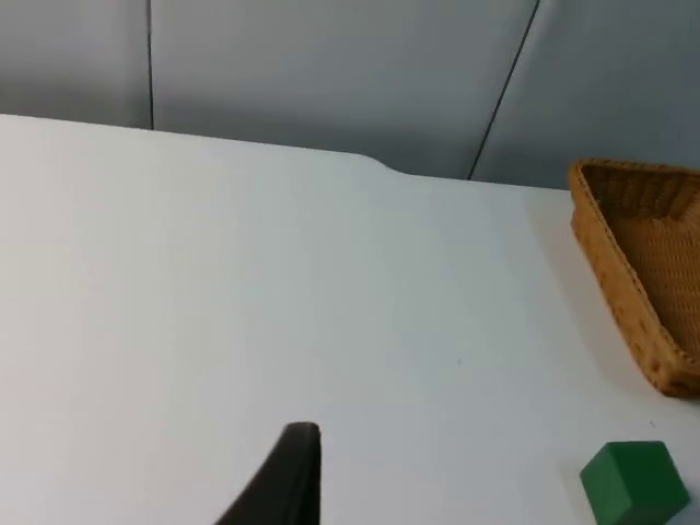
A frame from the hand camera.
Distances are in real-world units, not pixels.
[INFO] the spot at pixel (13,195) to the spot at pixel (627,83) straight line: 27.1 inches
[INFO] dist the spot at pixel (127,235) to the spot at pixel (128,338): 5.0 inches
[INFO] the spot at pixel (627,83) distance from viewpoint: 31.8 inches
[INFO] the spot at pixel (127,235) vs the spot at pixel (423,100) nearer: The spot at pixel (127,235)
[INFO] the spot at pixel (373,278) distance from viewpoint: 25.8 inches
